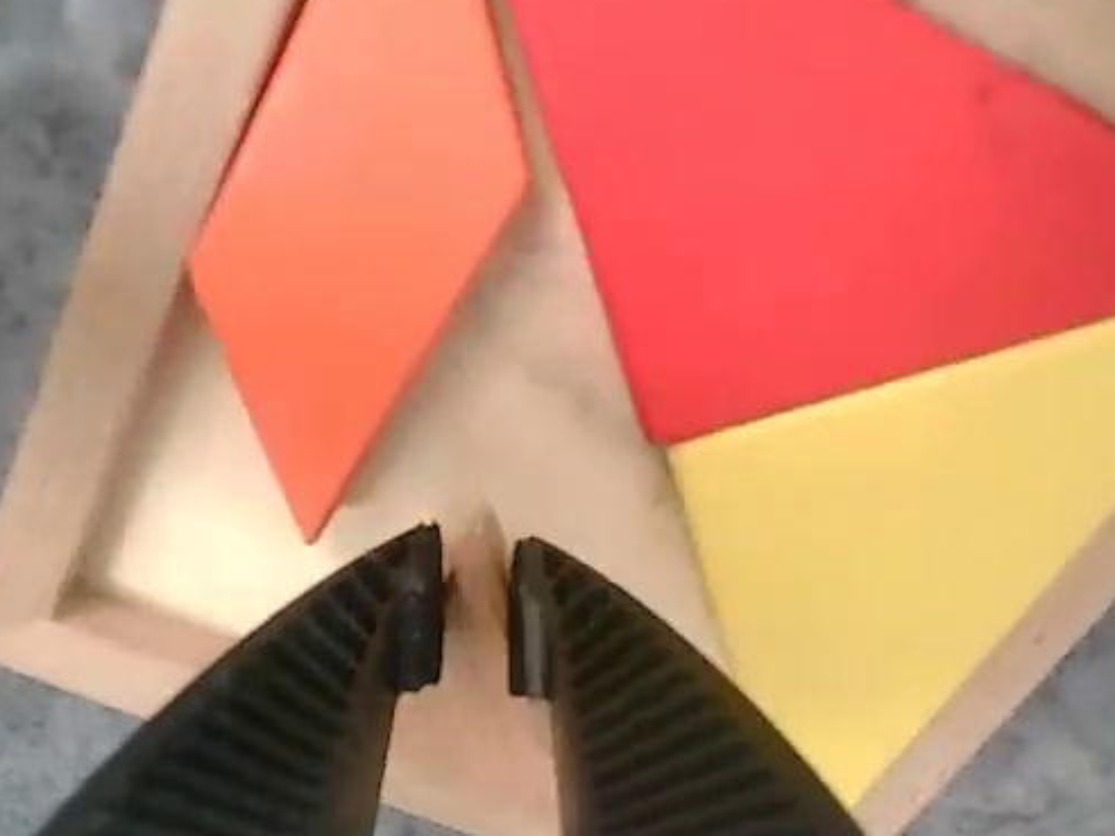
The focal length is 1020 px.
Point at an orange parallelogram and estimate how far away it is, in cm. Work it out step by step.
Pixel: (366, 198)
Edge pixels: (243, 139), (490, 249)
Apparent span = sqrt((490 - 243)^2 + (249 - 139)^2) = 270 px
Real span ≈ 2.6 cm
Depth = focal length * real span / apparent span = 1020 * 2.6 / 270 = 9.8 cm
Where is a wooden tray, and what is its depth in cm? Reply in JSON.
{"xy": [116, 334], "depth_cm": 10.8}
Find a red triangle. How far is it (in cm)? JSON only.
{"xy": [816, 155], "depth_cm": 9.7}
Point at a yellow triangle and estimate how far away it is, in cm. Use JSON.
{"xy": [907, 540], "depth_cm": 11.7}
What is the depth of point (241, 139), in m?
0.100
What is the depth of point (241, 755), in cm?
8.8
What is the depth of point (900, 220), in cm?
9.9
